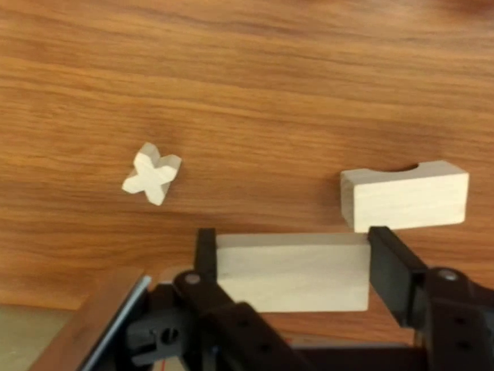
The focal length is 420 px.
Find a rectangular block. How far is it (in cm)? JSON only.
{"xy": [414, 198], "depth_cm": 22.8}
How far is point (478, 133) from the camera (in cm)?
25.1
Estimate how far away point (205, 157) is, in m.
0.26
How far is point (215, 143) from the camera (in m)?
0.26
